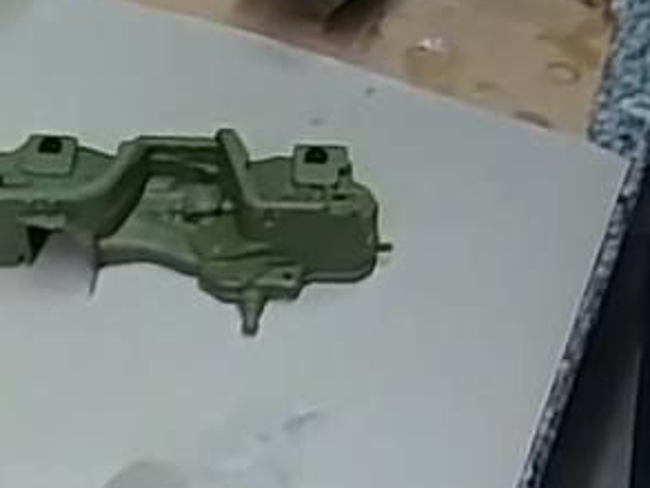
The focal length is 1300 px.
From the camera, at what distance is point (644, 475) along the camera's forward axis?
1.44 m

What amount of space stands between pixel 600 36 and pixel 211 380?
11.84 inches

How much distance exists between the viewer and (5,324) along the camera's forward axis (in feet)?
1.71

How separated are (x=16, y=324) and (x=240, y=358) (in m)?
0.09

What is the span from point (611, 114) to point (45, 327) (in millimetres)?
298

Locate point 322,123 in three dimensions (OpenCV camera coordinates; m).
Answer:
(-0.001, -0.057, 0.615)

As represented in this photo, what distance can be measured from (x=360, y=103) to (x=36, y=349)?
208mm

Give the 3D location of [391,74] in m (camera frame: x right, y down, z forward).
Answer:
(0.032, -0.083, 0.639)

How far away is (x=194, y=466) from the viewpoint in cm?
47.9

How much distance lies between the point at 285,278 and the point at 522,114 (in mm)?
168

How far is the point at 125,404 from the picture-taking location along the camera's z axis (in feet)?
1.63

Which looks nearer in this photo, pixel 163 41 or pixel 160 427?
pixel 160 427

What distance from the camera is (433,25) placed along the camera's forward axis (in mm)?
664

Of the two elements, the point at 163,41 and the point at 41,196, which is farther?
the point at 163,41

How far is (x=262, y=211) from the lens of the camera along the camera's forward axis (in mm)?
515

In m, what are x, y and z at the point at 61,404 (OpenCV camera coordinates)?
(-0.102, 0.062, 0.497)

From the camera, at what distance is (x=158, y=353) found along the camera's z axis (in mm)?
518

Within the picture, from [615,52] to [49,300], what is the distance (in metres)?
0.33

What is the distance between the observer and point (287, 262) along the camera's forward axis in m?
0.53

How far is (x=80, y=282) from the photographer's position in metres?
0.54
